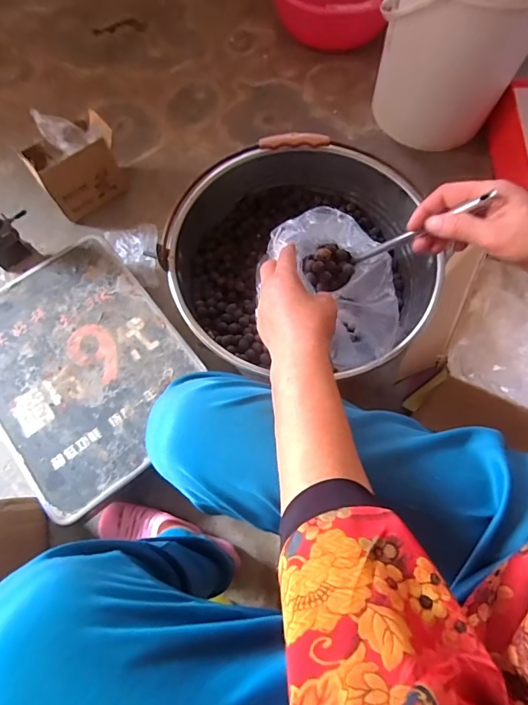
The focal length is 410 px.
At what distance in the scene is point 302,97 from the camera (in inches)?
38.64

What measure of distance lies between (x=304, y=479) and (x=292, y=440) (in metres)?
0.033

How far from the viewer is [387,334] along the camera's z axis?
464 mm

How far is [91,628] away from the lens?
0.868 feet

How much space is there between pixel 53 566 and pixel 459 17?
914mm

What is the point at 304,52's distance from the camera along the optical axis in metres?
1.039

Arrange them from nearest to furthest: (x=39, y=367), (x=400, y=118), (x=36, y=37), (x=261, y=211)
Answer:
(x=261, y=211) < (x=39, y=367) < (x=400, y=118) < (x=36, y=37)

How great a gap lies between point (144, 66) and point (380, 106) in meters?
0.586

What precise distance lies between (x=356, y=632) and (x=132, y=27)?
1.332 meters

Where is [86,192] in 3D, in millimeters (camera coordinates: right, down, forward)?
(-352, -318, 826)

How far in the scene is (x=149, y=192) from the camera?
897mm

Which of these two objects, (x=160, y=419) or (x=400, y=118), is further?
(x=400, y=118)

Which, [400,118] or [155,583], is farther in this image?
[400,118]

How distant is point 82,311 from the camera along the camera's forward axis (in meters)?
0.706

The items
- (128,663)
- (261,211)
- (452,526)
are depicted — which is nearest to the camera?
(128,663)

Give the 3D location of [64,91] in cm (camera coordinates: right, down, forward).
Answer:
(-47.3, -62.1, 98.9)

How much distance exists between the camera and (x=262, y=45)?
40.91 inches

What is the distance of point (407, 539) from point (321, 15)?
1.124 meters

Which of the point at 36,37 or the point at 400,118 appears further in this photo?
the point at 36,37

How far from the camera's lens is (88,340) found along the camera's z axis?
688 millimetres

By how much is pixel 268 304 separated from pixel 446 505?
0.215 m

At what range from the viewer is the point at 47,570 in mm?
293

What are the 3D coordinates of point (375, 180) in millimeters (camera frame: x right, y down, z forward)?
(151, -232, 559)
